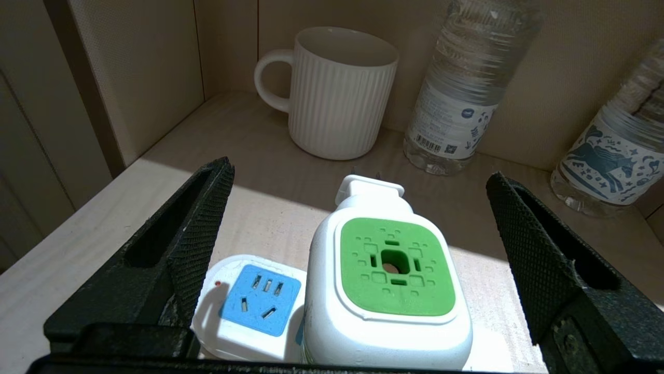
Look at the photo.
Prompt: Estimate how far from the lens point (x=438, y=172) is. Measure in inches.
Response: About 12.3 inches from the camera.

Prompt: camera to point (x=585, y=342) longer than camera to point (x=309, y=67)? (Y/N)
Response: N

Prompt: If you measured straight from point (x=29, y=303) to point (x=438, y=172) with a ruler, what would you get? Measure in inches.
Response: It comes to 11.8 inches.

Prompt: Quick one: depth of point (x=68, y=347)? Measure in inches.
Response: About 2.3 inches from the camera.

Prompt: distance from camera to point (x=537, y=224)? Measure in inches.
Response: I'd estimate 3.7 inches.

